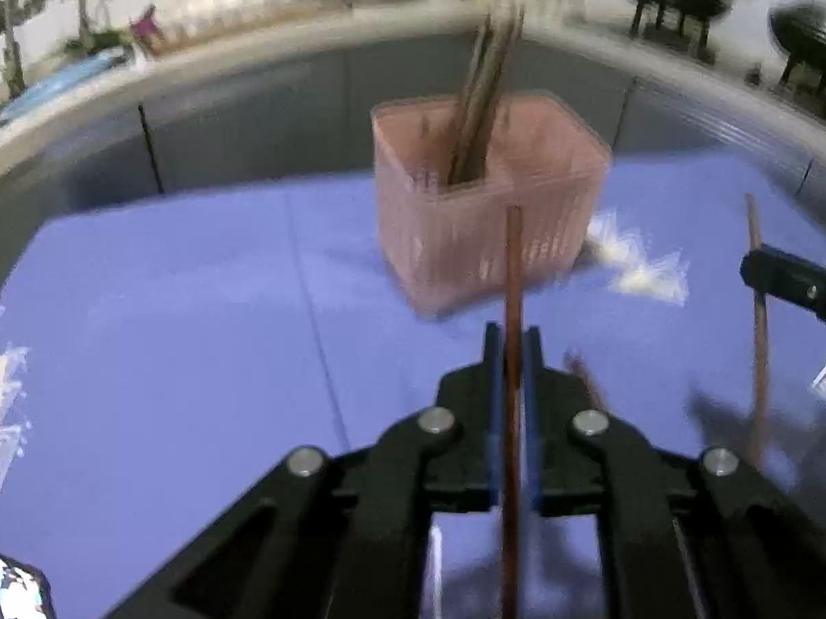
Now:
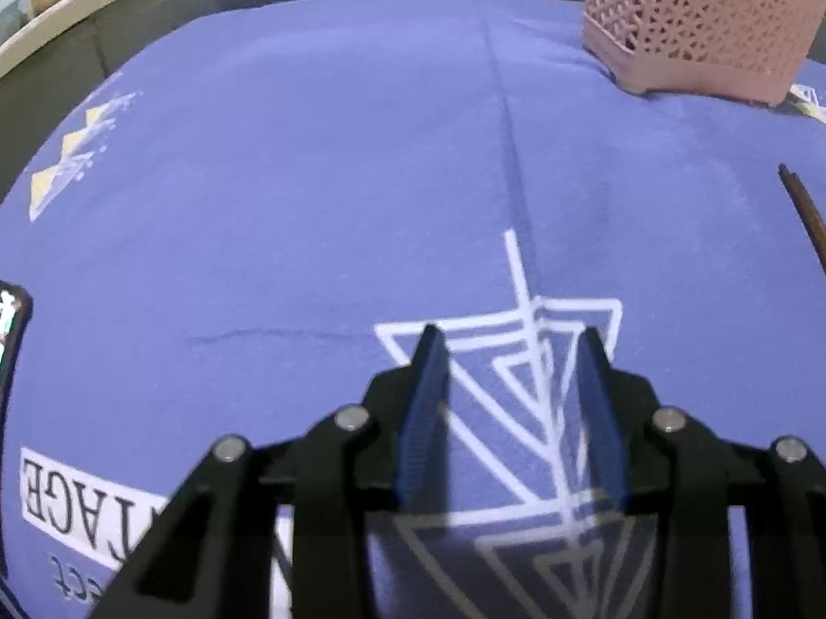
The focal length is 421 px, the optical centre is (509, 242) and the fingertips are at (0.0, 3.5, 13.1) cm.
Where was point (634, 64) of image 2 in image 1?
[424, 292]
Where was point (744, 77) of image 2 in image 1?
[529, 265]
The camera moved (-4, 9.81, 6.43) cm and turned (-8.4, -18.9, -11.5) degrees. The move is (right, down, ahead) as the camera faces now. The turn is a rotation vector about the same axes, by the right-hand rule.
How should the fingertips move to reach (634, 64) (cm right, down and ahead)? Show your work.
In image 1: (424, 292)
Lens distortion: too large to triangulate
Depth: about 22.6 cm
Right of the camera: about 7.4 cm
Down from the camera: about -10.6 cm
Offset = (right, down, depth) - fingertips = (7.4, -10.6, 22.6) - (0.0, 3.5, 13.1) = (7.4, -14.1, 9.5) cm
Is that point where the fingertips would close? no
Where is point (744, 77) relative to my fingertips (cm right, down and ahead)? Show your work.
In image 1: (529, 265)
Lens distortion: too large to triangulate
Depth: about 24.1 cm
Right of the camera: about 16.1 cm
Down from the camera: about -11.4 cm
Offset = (right, down, depth) - fingertips = (16.1, -11.4, 24.1) - (0.0, 3.5, 13.1) = (16.1, -14.9, 11.0) cm
Is that point where the fingertips would close? no
